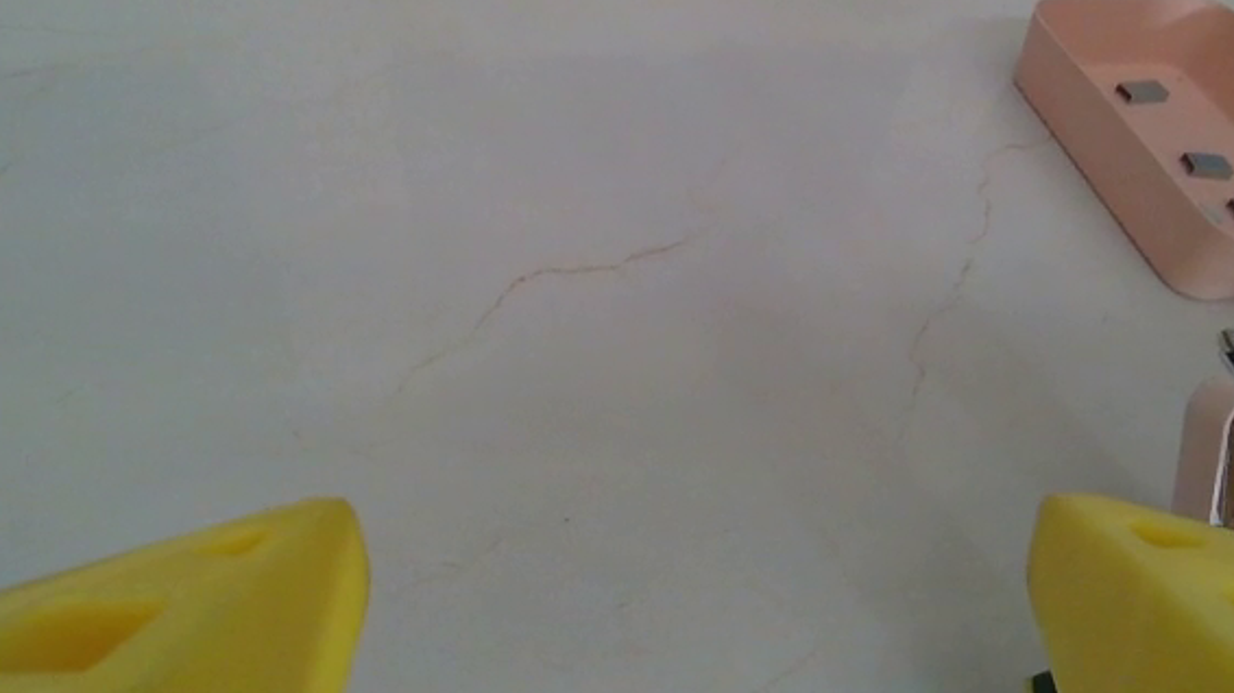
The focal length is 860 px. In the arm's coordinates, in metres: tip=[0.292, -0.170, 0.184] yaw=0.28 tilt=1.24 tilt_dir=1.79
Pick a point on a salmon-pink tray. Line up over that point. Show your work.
Salmon-pink tray: at (1108, 147)
Where the gripper would land: below the image
Offset right in the image ~ 0.221 m
Offset up in the image ~ 0.266 m
Image right, in the arm's axes = (cos(yaw), sin(yaw)) = (cos(0.28), sin(0.28)) = (0.961, 0.276)
Image up, in the arm's axes = (-sin(yaw), cos(yaw)) = (-0.276, 0.961)
Move = offset right * image right + offset up * image up = 0.221 * (0.961, 0.276) + 0.266 * (-0.276, 0.961) = (0.139, 0.317) m
Target = tip + move = (0.292, -0.170) + (0.139, 0.317) = (0.431, 0.147) m
Distance to move = sqrt(0.139**2 + 0.317**2) = 0.346 m
Already lined up (within 0.02 m)? 0.346 >= 0.02, so no
